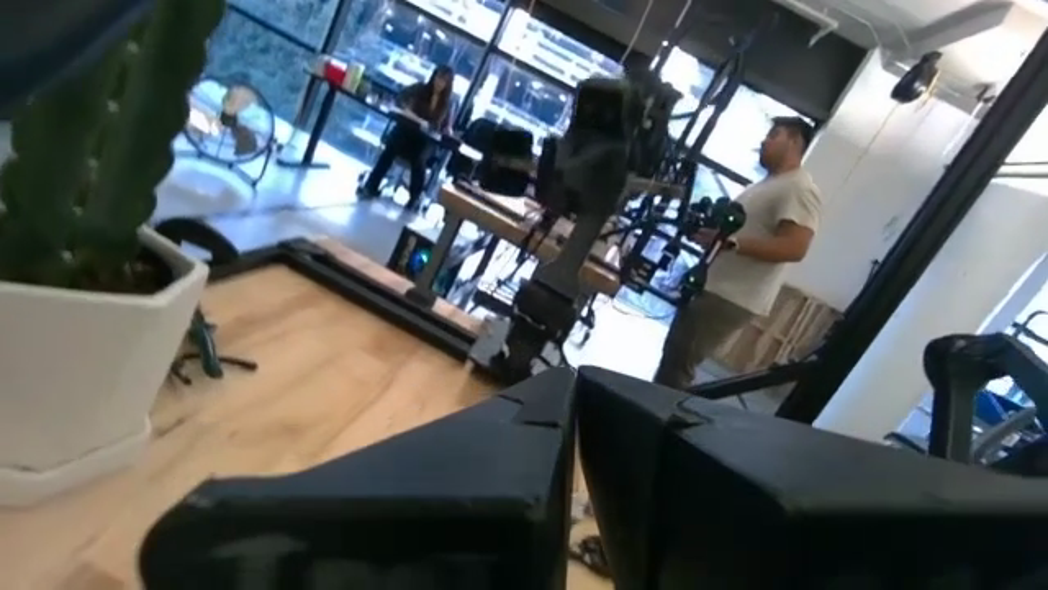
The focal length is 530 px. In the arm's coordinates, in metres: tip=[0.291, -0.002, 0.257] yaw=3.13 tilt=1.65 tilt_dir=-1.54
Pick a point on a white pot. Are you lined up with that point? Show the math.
White pot: at (89, 349)
Going straight down, the gripper lands: below the picture
Gap right in the picture ≈ -0.199 m
Gap up in the picture ≈ 0.170 m
Picture right, in the arm's axes = (cos(yaw), sin(yaw)) = (cos(3.13), sin(3.13)) = (-1.000, 0.012)
Picture up, in the arm's axes = (-sin(yaw), cos(yaw)) = (-0.012, -1.000)
Move = gap right × picture right + gap up × picture up = -0.199 × (-1.000, 0.012) + 0.170 × (-0.012, -1.000) = (0.197, -0.172) m
New position = tip + move = (0.291, -0.002) + (0.197, -0.172) = (0.488, -0.174) m
Distance to move = √(0.197² + (-0.172)²) = 0.262 m
Lined up (within 0.02 m)? 0.262 ≥ 0.02, so no
